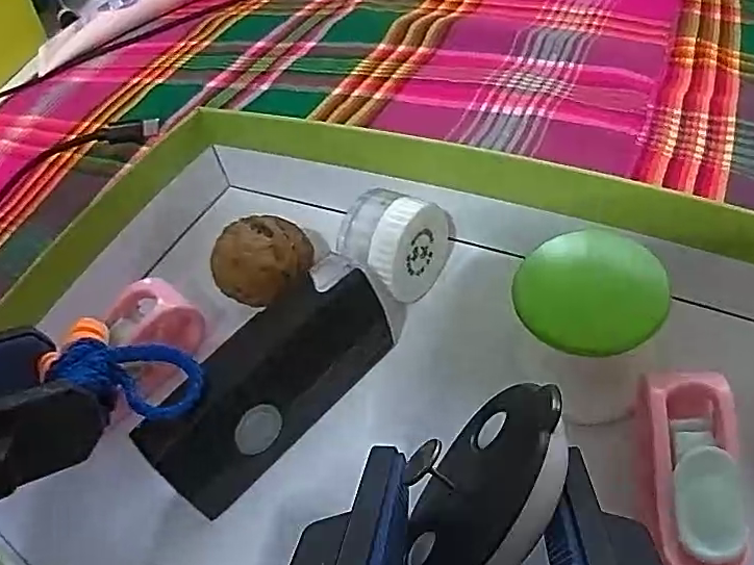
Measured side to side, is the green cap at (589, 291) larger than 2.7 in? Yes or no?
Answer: no
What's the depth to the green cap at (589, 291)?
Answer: 5 in
